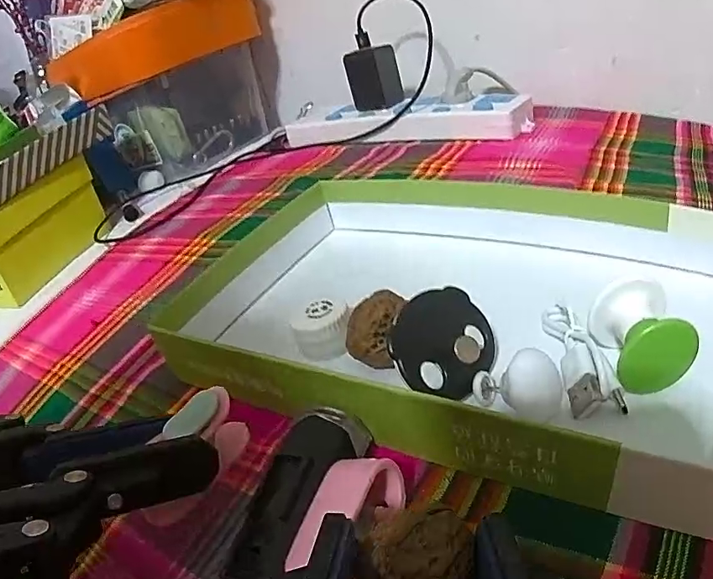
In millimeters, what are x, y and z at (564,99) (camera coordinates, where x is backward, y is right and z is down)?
(-483, 206, -208)

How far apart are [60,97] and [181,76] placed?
17.3 cm

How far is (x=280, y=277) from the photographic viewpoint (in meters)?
0.294

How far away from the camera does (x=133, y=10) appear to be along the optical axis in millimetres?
464

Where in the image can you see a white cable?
[581, 375]

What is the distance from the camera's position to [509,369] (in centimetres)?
15.9

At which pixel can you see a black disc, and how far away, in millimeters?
(443, 350), 179 millimeters

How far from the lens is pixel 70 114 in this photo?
21.52 inches

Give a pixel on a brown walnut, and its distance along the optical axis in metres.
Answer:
(417,572), 0.097 metres

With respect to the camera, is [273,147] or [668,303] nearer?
[668,303]

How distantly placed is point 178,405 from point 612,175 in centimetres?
31.0

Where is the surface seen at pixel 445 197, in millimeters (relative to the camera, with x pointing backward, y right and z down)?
(-272, 46, -50)

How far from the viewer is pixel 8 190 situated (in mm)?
405

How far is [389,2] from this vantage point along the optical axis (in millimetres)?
525

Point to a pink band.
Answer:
(338,493)

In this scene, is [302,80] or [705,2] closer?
[705,2]

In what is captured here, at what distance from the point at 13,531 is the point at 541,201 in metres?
0.246

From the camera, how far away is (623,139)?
386mm

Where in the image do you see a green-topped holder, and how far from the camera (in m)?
(657, 346), 0.150 m

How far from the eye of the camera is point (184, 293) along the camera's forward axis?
23.9cm

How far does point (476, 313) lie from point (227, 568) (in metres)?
0.127

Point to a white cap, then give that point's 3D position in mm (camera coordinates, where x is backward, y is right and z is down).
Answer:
[318,329], at (-213, -16, 16)

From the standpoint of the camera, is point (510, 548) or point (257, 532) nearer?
point (510, 548)
